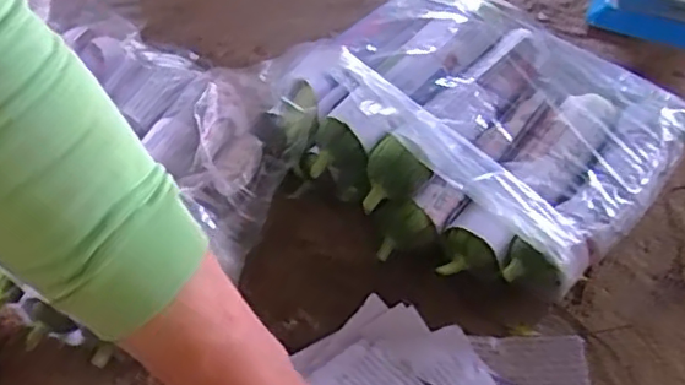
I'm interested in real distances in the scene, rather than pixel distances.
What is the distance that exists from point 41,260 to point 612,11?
0.70 meters

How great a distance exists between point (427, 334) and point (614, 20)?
18.18 inches

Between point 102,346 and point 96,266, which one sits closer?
point 96,266

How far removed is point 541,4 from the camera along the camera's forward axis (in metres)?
0.88

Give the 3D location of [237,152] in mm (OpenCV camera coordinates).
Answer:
(-90, -34, 629)

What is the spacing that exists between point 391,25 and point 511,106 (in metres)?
0.14

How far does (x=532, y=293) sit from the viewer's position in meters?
0.59

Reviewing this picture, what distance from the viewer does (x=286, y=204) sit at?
674 millimetres

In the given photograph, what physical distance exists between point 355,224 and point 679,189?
305 mm

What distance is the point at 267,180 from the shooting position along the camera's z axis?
626 millimetres

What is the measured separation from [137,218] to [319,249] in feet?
1.03

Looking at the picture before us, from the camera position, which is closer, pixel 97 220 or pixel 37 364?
pixel 97 220

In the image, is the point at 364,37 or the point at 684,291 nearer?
the point at 684,291

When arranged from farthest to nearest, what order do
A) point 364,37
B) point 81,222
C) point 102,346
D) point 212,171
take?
point 364,37 → point 212,171 → point 102,346 → point 81,222

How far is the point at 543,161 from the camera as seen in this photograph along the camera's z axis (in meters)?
0.62

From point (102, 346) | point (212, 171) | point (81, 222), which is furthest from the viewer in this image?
point (212, 171)

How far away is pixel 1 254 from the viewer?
1.109ft

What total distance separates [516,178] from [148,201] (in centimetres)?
33.6

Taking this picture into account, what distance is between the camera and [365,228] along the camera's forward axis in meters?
0.64

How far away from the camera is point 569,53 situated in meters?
0.70

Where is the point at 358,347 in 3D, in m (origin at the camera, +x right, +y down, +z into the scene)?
(0.012, 0.120, 0.569)

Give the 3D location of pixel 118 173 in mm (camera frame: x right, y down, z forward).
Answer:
(-101, -9, 334)

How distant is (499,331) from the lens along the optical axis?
22.86 inches
